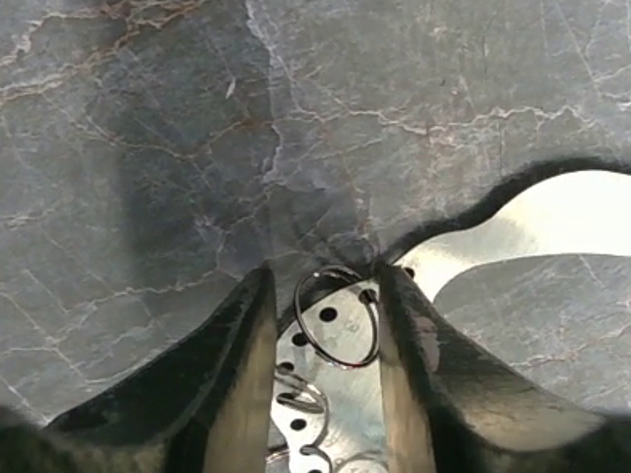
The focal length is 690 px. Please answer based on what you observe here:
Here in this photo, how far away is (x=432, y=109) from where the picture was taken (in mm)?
137

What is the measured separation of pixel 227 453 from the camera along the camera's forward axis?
8.6cm

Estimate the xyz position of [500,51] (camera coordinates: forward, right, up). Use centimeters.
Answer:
(13.2, 3.6, 3.6)

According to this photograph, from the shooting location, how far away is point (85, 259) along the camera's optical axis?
143 millimetres

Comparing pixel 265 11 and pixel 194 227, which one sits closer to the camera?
pixel 265 11

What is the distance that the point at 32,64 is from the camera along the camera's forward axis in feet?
0.40

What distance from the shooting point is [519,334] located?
172 mm

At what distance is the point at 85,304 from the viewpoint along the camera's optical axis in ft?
0.49

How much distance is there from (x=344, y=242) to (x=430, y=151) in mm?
27

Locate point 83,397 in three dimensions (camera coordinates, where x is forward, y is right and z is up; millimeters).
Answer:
(161, -53, -36)

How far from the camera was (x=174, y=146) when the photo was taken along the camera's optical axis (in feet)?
0.43

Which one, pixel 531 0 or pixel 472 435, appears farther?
pixel 531 0

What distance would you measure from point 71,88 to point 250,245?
4.7 cm

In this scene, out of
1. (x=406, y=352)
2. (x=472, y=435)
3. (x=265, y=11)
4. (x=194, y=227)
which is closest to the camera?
(x=472, y=435)

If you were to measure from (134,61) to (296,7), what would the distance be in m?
0.03

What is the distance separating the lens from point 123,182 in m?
0.14
